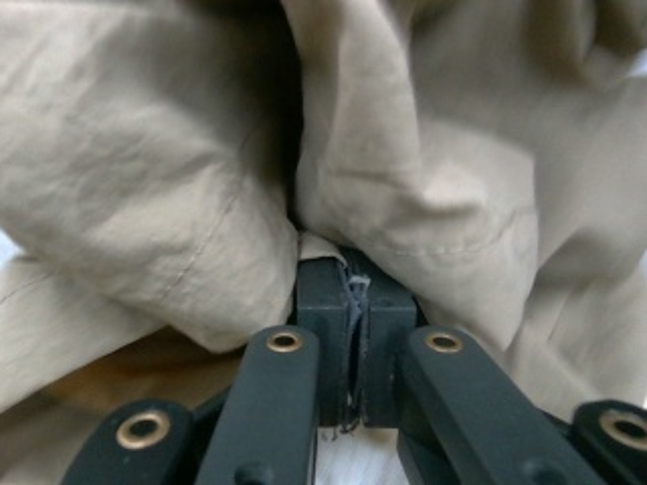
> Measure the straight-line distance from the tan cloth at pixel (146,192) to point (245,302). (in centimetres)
2.6 cm.
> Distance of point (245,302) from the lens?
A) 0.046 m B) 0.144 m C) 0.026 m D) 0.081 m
D)
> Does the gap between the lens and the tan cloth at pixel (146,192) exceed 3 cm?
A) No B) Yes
B)
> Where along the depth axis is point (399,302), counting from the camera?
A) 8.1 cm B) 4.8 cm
A)
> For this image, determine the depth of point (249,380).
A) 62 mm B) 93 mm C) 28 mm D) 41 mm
A)
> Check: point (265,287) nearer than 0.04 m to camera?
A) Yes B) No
B)
